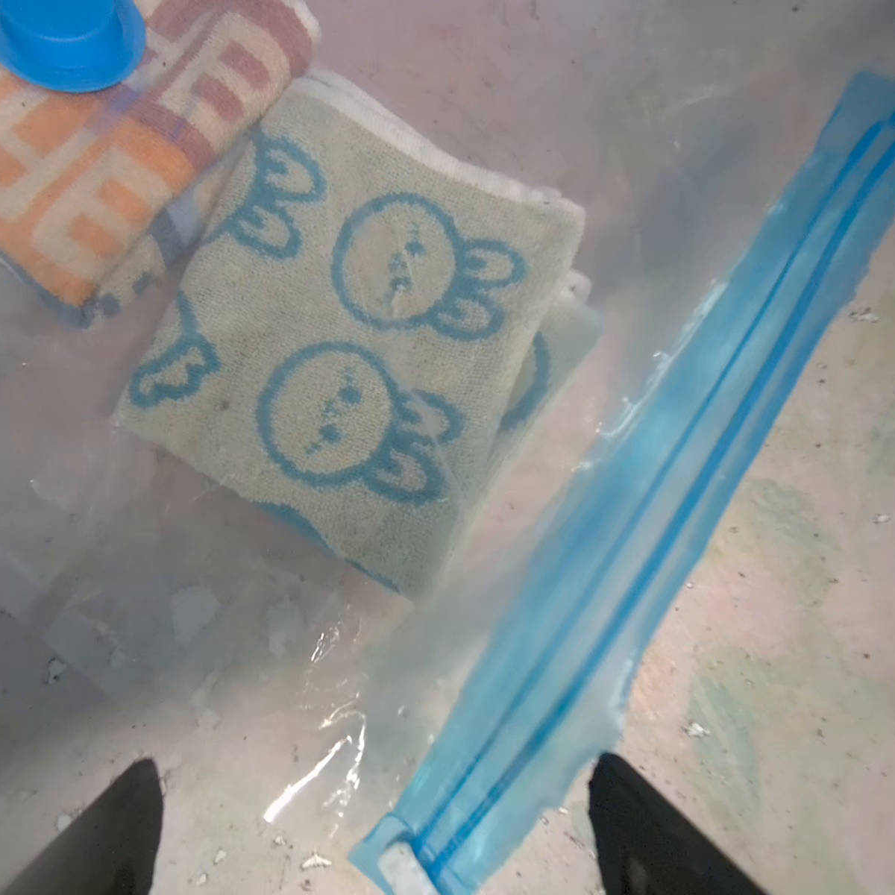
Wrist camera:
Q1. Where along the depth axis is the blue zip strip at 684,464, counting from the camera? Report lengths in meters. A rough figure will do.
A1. 0.20 meters

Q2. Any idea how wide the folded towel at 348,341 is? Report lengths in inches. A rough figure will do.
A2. 5 inches

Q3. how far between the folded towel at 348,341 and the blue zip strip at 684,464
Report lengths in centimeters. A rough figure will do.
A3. 14 centimeters

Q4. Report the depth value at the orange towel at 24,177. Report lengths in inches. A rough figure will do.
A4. 7 inches

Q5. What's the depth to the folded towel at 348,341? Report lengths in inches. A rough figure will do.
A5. 7 inches

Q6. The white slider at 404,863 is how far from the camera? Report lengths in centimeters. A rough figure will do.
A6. 18 centimeters

